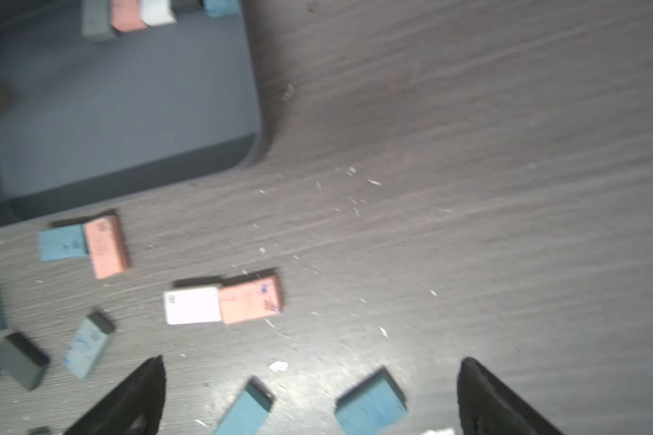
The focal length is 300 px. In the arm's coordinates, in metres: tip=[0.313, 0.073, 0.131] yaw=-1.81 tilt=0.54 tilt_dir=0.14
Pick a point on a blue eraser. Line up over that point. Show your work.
Blue eraser: at (246, 415)
Going straight down, the gripper lands at: (358, 283)
Error right in the image ~ -0.080 m
Error up in the image ~ -0.093 m
Image right, in the arm's axes = (cos(yaw), sin(yaw)) = (cos(-1.81), sin(-1.81)) = (-0.237, -0.972)
Image up, in the arm's axes = (-sin(yaw), cos(yaw)) = (0.972, -0.237)
Move = error right * image right + error up * image up = -0.080 * (-0.237, -0.972) + (-0.093) * (0.972, -0.237) = (-0.071, 0.100) m
Target = tip + move = (0.313, 0.073) + (-0.071, 0.100) = (0.242, 0.173) m
Distance to move = sqrt((-0.071)**2 + 0.100**2) = 0.123 m
Lined up to begin with (within 0.02 m)? 0.123 >= 0.02, so no
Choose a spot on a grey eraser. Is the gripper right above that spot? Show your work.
Grey eraser: at (20, 359)
Going straight down, the gripper lands at: (358, 283)
Error right in the image ~ -0.291 m
Error up in the image ~ -0.074 m
Image right, in the arm's axes = (cos(yaw), sin(yaw)) = (cos(-1.81), sin(-1.81)) = (-0.237, -0.972)
Image up, in the arm's axes = (-sin(yaw), cos(yaw)) = (0.972, -0.237)
Move = error right * image right + error up * image up = -0.291 * (-0.237, -0.972) + (-0.074) * (0.972, -0.237) = (-0.003, 0.300) m
Target = tip + move = (0.313, 0.073) + (-0.003, 0.300) = (0.310, 0.373) m
Distance to move = sqrt((-0.003)**2 + 0.300**2) = 0.300 m
Lined up (within 0.02 m)? 0.300 >= 0.02, so no
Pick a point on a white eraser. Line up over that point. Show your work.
White eraser: at (190, 303)
Going straight down, the gripper lands at: (358, 283)
Error right in the image ~ -0.128 m
Error up in the image ~ -0.020 m
Image right, in the arm's axes = (cos(yaw), sin(yaw)) = (cos(-1.81), sin(-1.81)) = (-0.237, -0.972)
Image up, in the arm's axes = (-sin(yaw), cos(yaw)) = (0.972, -0.237)
Move = error right * image right + error up * image up = -0.128 * (-0.237, -0.972) + (-0.020) * (0.972, -0.237) = (0.011, 0.129) m
Target = tip + move = (0.313, 0.073) + (0.011, 0.129) = (0.324, 0.202) m
Distance to move = sqrt(0.011**2 + 0.129**2) = 0.129 m
Lined up to begin with (within 0.02 m)? 0.129 >= 0.02, so no
